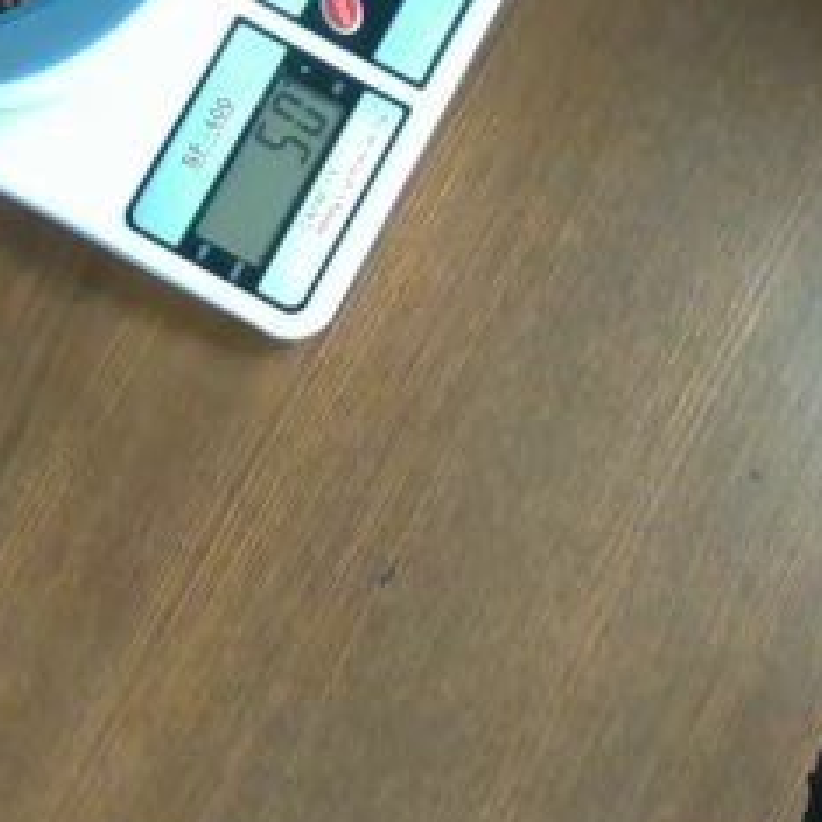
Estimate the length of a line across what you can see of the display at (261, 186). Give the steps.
Actual span ≈ 5.0 cm
Edge pixels: (227, 249), (314, 93)
Span in the image = √((314 − 227)² + (249 − 93)²) = 179 px
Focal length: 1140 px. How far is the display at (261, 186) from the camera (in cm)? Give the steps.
Depth = focal length × actual span ÷ span in the image = 1140 × 5.0 ÷ 179 = 31.8 cm
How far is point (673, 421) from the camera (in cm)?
31.7
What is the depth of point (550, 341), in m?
0.322
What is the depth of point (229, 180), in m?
0.315
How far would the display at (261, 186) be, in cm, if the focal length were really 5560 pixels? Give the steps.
Depth = focal length × actual span ÷ span in the image = 5560 × 5.0 ÷ 179 = 155.3 cm
